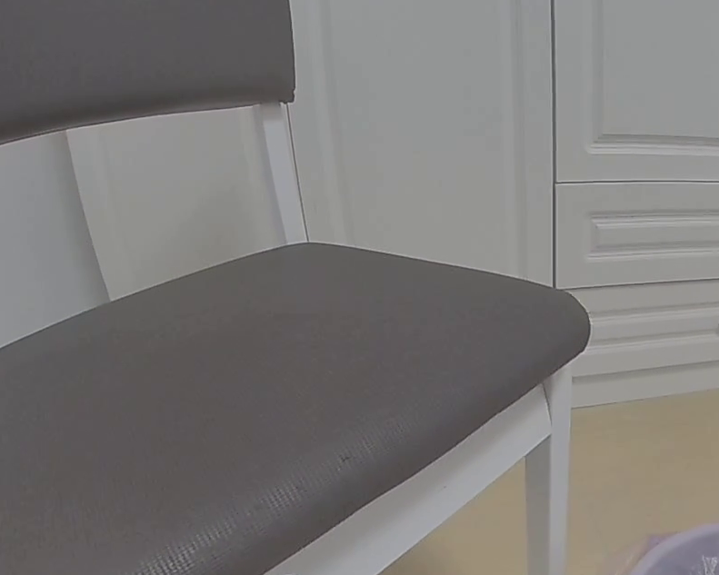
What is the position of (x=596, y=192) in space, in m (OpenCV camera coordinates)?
(0.368, -0.164, 0.688)

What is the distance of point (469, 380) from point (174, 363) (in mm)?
170

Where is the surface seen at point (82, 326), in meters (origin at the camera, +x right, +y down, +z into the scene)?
(-0.228, 0.025, 0.380)

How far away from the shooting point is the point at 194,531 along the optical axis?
0.473 feet

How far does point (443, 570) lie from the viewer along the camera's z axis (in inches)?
22.19

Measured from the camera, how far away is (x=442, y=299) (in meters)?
0.30

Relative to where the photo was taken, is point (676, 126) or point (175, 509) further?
point (676, 126)

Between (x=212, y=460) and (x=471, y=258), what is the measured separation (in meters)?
0.65

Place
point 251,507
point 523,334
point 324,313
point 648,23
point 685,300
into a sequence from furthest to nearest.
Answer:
point 685,300, point 648,23, point 324,313, point 523,334, point 251,507

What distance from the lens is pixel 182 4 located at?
43.8 centimetres

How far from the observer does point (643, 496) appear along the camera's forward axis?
1.913ft

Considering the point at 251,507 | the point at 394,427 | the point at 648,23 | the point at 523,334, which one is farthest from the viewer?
the point at 648,23

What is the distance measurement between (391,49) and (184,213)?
41.1 centimetres

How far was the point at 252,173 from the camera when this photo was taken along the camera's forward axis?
2.506 feet

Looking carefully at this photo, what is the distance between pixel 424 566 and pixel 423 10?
790mm

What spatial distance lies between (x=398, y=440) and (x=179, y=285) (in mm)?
320

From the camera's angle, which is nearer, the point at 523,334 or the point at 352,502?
the point at 352,502

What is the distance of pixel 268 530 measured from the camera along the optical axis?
0.487ft

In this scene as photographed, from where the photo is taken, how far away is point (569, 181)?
0.69m

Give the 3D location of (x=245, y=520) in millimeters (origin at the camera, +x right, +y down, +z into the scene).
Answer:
(-41, 75, 149)

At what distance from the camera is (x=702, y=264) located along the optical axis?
692 millimetres

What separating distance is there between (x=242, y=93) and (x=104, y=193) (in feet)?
1.44

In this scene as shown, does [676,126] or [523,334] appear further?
[676,126]
